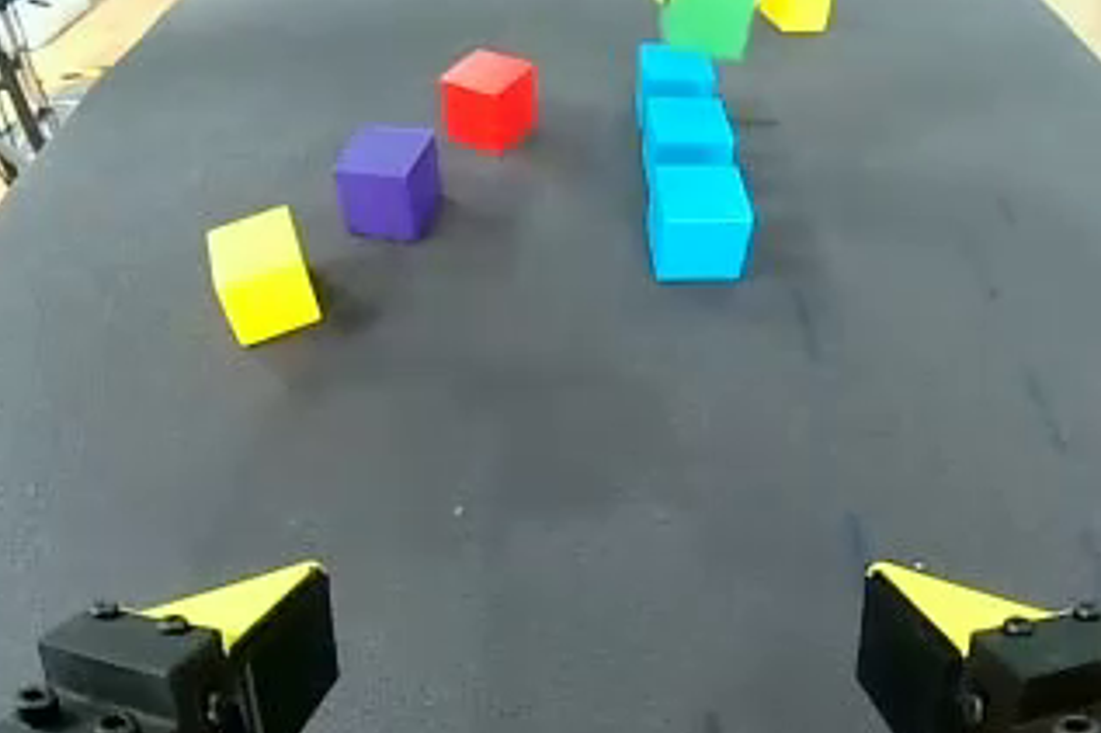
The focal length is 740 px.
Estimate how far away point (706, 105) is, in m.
0.28
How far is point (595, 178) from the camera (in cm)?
29.4
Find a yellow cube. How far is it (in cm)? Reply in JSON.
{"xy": [258, 258], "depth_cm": 21.2}
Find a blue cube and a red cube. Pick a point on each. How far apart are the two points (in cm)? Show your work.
Blue cube: at (696, 203), depth ≈ 24.2 cm
Red cube: at (487, 92), depth ≈ 28.2 cm
Difference across the image ≈ 9.4 cm
Depth difference = 28.2 - 24.2 = 4.0 cm
Straight-line distance = √(difference across the image² + depth difference²) = √(9.4² + 4.0²) = 10.2 cm
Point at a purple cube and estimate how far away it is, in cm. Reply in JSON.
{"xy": [387, 168], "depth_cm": 24.4}
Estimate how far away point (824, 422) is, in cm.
22.1
